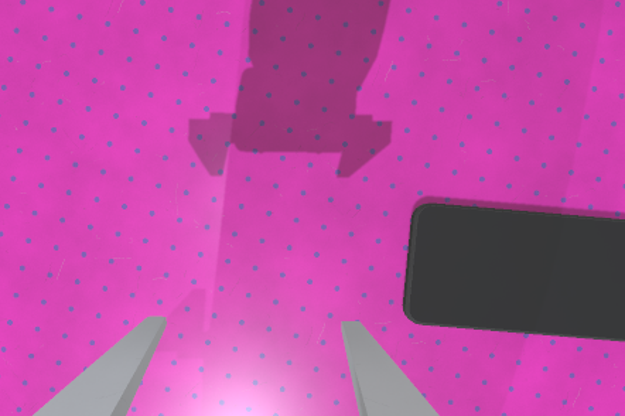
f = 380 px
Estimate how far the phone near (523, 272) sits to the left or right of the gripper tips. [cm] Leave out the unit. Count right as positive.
+16.4
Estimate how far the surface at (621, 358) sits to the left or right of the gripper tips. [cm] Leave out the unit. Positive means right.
+23.5
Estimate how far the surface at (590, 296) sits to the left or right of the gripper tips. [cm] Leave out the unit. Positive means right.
+20.7
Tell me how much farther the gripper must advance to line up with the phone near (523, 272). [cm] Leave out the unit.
8.8
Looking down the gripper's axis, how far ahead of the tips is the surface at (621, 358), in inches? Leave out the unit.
3.1
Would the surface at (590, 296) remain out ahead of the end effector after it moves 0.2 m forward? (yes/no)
No
